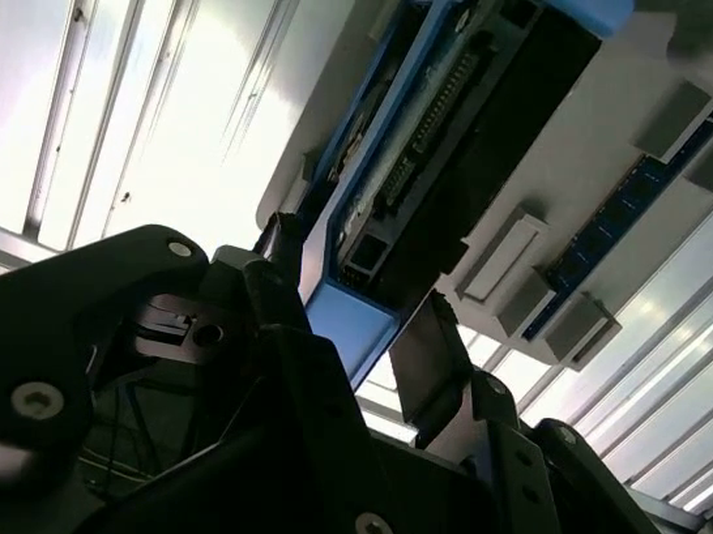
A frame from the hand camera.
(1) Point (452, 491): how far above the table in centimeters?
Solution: Relative to the table, the height of point (452, 491) is 20.3 centimetres.
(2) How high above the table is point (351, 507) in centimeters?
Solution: Relative to the table, the height of point (351, 507) is 21.9 centimetres.
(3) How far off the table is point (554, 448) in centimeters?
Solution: Point (554, 448) is 18.3 centimetres above the table.
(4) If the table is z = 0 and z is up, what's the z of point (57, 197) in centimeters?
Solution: Relative to the table, the height of point (57, 197) is 0.0 centimetres.
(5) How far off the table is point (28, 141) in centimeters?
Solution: Point (28, 141) is 0.0 centimetres above the table.
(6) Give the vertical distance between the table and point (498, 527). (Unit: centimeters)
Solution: Point (498, 527) is 21.3 centimetres above the table.
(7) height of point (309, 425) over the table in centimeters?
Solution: Relative to the table, the height of point (309, 425) is 20.7 centimetres.
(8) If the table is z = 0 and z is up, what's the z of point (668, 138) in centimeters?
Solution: Point (668, 138) is 2.7 centimetres above the table.
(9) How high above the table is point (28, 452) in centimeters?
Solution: Relative to the table, the height of point (28, 452) is 22.2 centimetres.
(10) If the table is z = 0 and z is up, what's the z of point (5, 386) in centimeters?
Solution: Point (5, 386) is 21.4 centimetres above the table.
